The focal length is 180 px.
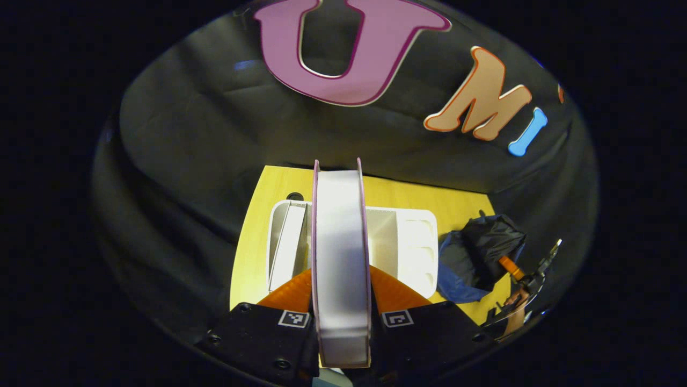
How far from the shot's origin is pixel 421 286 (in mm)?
248

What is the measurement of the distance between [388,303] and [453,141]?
481 mm

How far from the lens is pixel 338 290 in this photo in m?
0.09

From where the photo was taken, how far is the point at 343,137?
38.8 centimetres

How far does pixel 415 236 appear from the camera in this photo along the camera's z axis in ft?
1.03

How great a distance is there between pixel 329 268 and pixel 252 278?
35.0 cm

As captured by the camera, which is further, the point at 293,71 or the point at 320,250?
the point at 293,71

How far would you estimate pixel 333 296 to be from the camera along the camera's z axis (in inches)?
3.53

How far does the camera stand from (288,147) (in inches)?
16.05

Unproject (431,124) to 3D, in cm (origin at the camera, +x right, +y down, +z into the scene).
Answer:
(20.9, -19.0, 33.2)

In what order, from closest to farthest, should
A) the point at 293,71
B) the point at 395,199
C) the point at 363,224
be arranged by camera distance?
the point at 363,224, the point at 293,71, the point at 395,199

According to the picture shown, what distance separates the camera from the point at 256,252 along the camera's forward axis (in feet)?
1.20

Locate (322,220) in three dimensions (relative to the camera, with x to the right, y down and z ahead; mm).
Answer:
(-14, 20, 118)

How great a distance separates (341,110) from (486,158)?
0.53m

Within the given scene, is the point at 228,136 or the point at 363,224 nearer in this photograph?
the point at 363,224

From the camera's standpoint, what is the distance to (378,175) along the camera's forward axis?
543mm

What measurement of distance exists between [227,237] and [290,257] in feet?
1.44

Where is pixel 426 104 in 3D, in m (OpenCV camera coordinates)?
(0.179, -0.221, 0.287)

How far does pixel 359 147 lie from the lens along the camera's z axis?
421 mm

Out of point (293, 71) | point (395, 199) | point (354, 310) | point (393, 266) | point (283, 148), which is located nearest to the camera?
point (354, 310)

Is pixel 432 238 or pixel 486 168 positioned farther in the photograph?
pixel 486 168

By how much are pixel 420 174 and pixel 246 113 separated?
1.801 feet

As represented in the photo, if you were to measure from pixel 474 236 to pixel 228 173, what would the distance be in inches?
30.19
